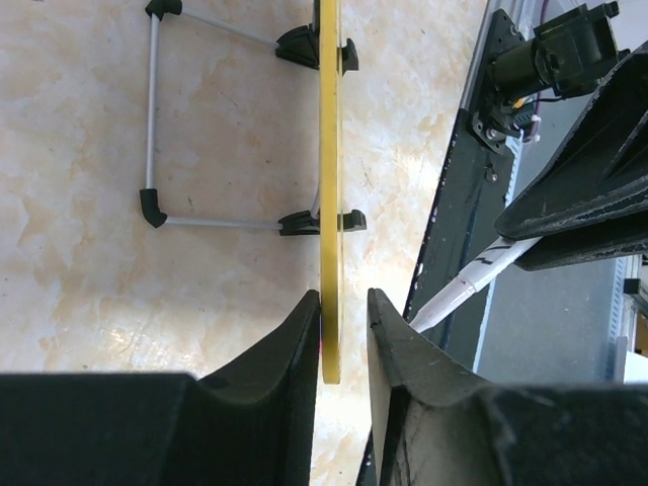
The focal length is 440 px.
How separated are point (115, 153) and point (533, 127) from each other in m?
0.54

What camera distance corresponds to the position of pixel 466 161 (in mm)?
507

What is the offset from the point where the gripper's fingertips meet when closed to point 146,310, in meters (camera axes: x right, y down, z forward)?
(-0.121, 0.024, 0.138)

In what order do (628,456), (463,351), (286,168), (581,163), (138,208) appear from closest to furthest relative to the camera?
(628,456)
(581,163)
(138,208)
(286,168)
(463,351)

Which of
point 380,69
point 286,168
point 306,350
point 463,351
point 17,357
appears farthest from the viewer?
point 463,351

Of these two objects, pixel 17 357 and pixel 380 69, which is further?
pixel 380 69

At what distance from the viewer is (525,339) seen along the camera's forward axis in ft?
1.81

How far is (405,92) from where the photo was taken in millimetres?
454

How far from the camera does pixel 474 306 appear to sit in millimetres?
490

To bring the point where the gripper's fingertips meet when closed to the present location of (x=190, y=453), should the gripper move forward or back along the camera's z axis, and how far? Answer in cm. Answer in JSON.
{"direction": "back", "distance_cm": 10.5}

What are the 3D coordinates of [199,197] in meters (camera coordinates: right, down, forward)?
(-0.088, -0.032, 0.314)

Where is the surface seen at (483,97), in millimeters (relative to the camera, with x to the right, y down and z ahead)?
(195, -178, 525)

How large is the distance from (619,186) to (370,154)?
0.977 ft

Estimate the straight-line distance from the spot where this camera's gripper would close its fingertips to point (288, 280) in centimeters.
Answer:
20.7

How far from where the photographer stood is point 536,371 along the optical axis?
0.56 metres

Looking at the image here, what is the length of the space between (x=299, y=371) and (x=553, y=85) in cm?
51.5

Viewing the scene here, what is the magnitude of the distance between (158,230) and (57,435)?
0.913ft

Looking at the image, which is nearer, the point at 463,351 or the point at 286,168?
the point at 286,168

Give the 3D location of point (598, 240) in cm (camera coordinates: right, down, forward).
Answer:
(9.2, -0.1, 14.1)

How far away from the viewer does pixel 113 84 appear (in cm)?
28.5

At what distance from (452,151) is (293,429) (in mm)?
454

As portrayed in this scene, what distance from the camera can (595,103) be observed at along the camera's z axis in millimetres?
152

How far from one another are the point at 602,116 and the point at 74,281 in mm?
281

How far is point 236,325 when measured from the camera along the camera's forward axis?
0.32 metres

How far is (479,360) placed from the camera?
0.49m

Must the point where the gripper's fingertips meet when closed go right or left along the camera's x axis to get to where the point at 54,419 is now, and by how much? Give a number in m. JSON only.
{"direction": "left", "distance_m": 0.027}

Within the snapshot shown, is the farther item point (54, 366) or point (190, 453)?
point (54, 366)
